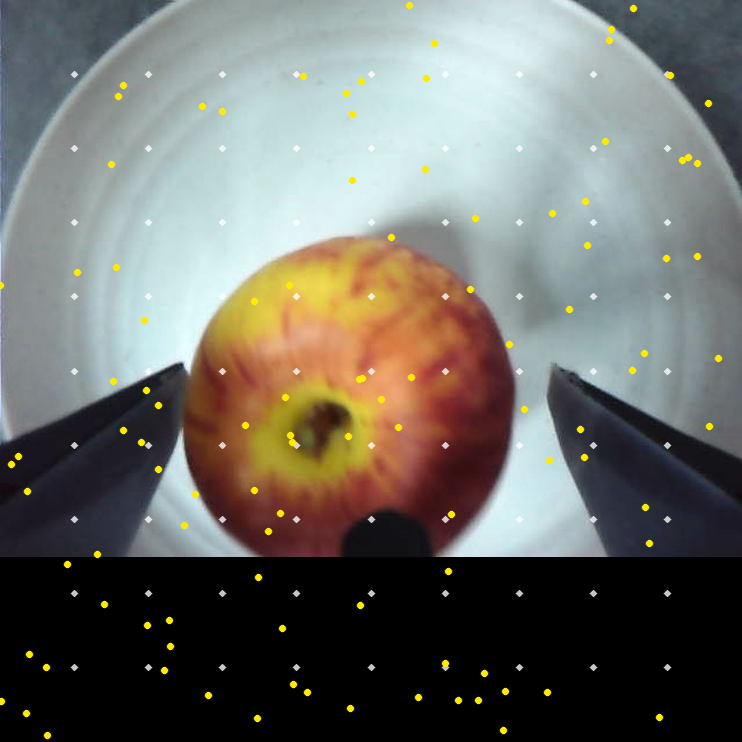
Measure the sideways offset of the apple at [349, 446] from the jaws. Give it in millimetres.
6 mm left

